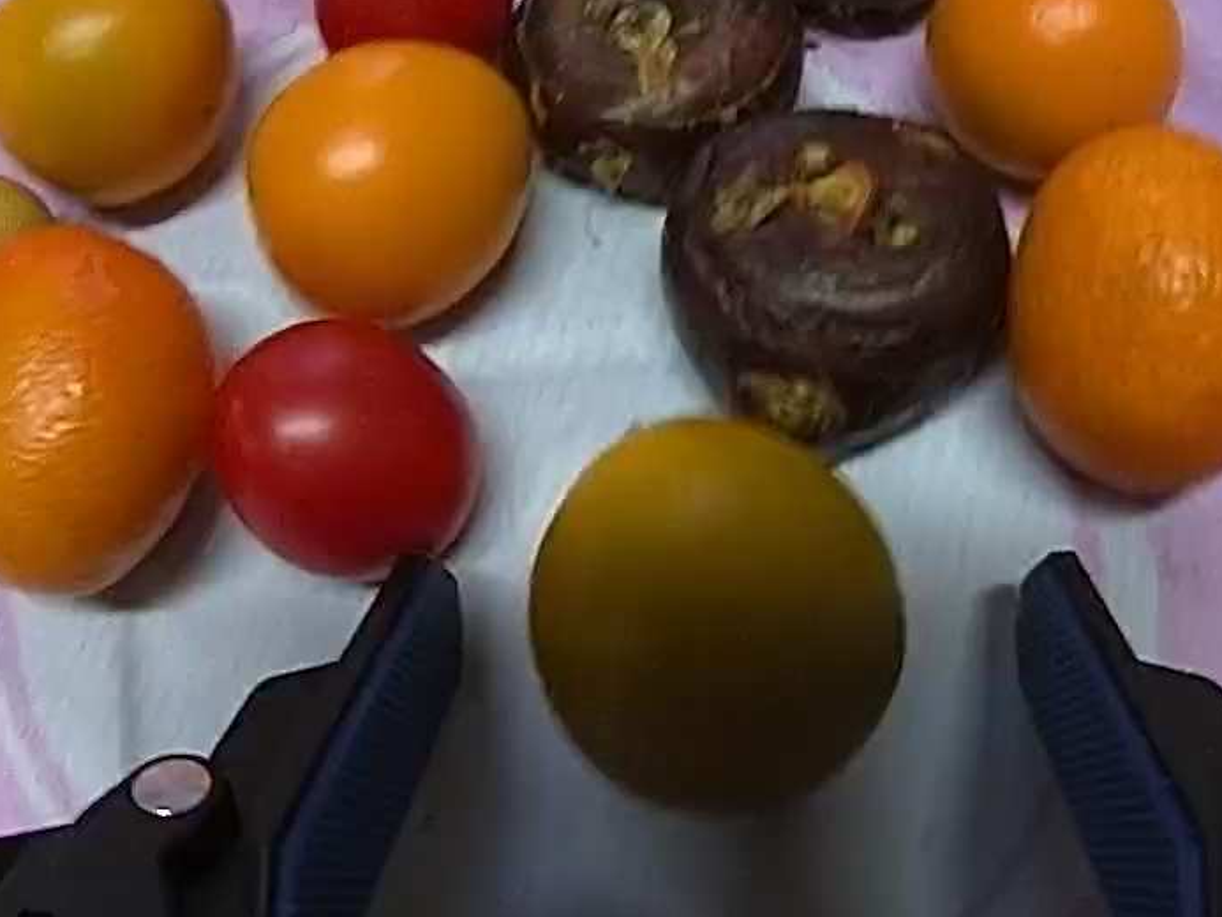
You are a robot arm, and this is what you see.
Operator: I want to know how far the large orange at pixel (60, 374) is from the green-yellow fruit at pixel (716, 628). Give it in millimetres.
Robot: ~73 millimetres
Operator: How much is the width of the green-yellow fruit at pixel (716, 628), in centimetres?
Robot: ~3.6 centimetres
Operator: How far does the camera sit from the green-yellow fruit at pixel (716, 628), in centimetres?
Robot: ~9.4 centimetres
